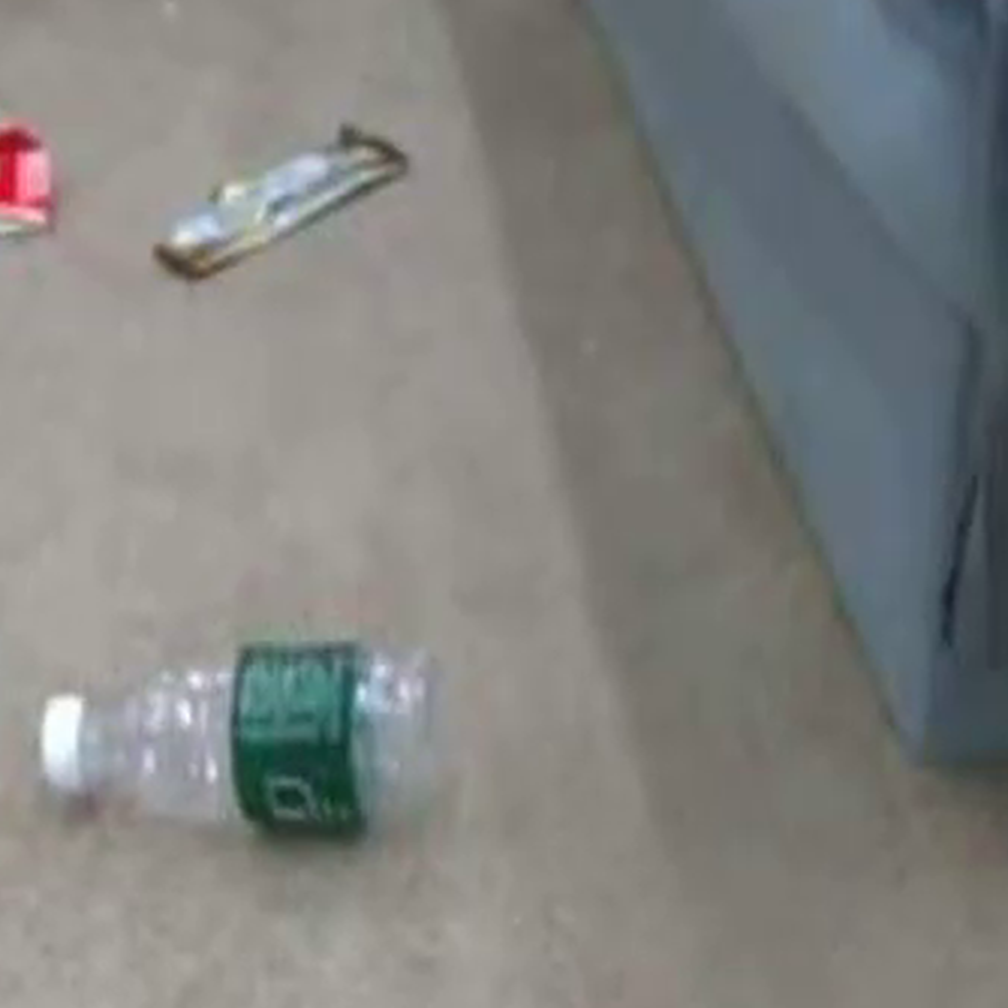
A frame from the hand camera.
How long is the bottle at its longest point? Tell me briefly.
Physically, the bottle is about 175 millimetres in length.
Please report the distance between the lens and the bottle. Tell me briefly.
The distance from the camera to the bottle is 632 millimetres.
